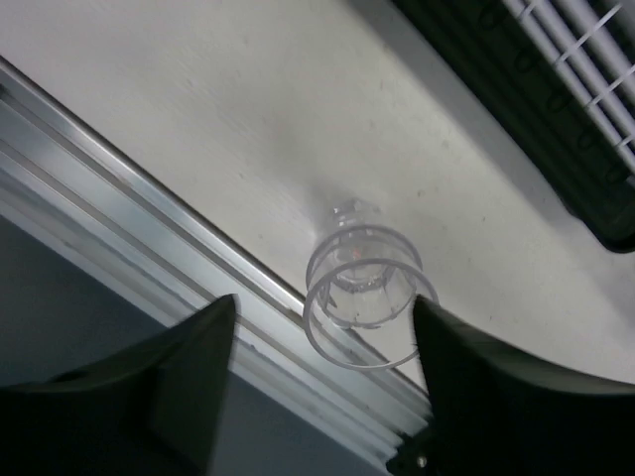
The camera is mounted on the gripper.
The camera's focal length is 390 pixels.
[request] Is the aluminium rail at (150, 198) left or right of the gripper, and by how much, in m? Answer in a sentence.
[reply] For the fingers to line up with the aluminium rail at (150, 198), the hand should shift 0.117 meters left.
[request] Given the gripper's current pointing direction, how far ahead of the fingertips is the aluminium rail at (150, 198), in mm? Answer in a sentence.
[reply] The forward offset of the aluminium rail at (150, 198) from the gripper's fingertips along the gripper's axis is 110 millimeters.
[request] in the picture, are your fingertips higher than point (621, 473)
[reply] Yes.
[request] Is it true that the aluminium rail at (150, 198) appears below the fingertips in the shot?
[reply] No.
